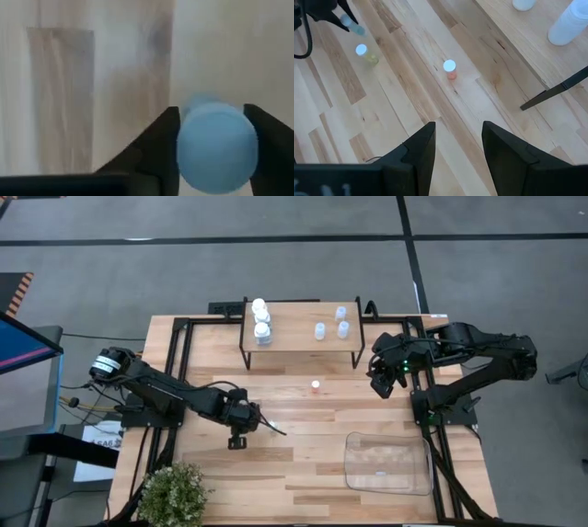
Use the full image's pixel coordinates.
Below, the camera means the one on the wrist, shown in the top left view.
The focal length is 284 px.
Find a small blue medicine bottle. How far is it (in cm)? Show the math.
Position in the image: (215, 150)
Edge pixels: (208, 193), (228, 103)
Size in the image = √((228 − 208)² + (193 − 103)²) = 92 px
Physical size ≈ 2.7 cm
Distance = focal length × physical size ÷ size in the image = 284 × 2.7 ÷ 92 = 8.3 cm
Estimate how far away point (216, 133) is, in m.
0.082
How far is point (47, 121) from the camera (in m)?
0.163
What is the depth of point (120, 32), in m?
0.157
